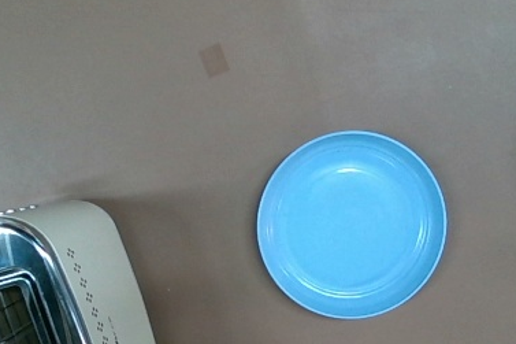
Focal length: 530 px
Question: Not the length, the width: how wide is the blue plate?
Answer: Roughly 0.199 m

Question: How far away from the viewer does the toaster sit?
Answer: Roughly 0.405 m

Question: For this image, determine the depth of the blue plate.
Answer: Roughly 0.569 m

